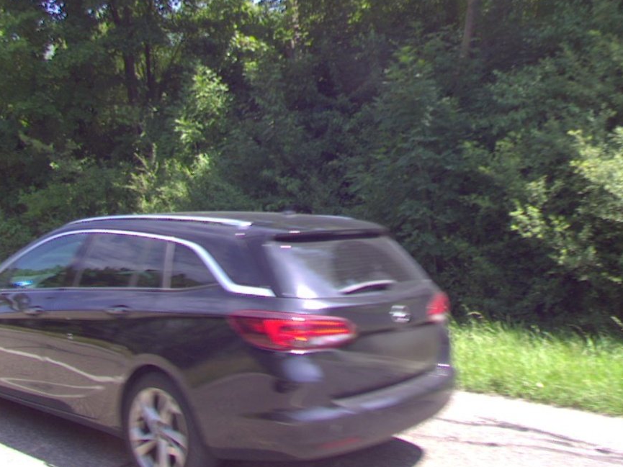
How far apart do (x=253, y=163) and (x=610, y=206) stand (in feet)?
30.7

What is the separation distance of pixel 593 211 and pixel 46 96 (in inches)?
613

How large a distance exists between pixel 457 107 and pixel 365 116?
194 inches

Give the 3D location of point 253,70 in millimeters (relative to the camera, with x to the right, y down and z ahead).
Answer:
(-1305, -3576, 16082)

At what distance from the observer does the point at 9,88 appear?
20665mm

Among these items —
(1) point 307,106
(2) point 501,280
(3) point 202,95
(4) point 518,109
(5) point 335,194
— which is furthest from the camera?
(3) point 202,95

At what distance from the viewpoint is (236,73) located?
18924mm

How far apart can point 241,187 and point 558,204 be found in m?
7.53

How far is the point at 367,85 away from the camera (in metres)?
15.5

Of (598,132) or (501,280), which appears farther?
(598,132)

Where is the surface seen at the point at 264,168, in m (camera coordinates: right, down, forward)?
(-0.93, -1.27, 14.44)

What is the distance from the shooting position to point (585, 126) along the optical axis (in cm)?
865

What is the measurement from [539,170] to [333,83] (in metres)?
7.48

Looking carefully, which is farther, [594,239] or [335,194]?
[335,194]

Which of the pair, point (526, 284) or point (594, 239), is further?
point (594, 239)

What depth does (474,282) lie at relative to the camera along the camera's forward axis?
286 cm

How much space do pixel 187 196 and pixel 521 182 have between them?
328 inches

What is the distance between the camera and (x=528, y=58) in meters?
11.2

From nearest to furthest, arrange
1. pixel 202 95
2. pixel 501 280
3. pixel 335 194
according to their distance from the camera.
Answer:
pixel 501 280, pixel 335 194, pixel 202 95

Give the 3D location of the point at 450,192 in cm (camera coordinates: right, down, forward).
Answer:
(197, -57, 1014)

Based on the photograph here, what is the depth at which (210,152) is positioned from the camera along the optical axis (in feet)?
56.8

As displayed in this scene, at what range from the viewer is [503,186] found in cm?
959

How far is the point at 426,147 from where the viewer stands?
10.8 metres
